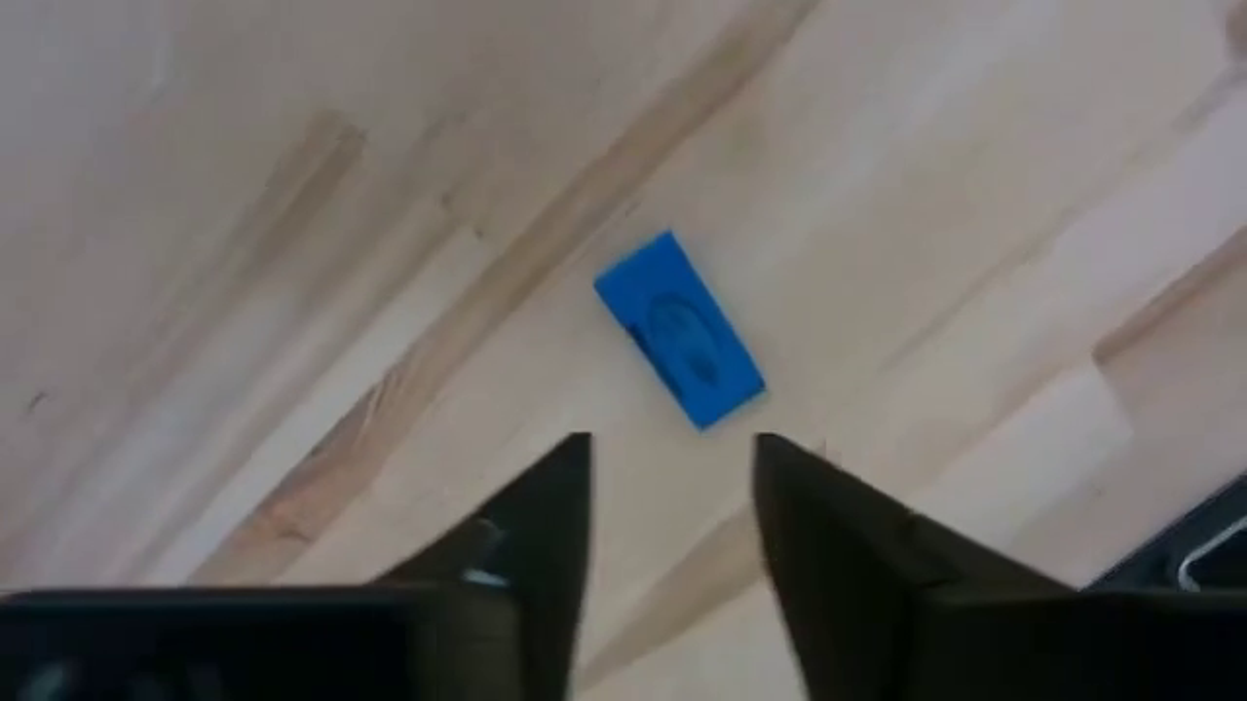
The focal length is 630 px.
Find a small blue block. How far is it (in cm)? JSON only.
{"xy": [651, 291], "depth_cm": 13.4}
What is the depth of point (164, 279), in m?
0.116
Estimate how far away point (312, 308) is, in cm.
12.4
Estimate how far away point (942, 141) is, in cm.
13.5
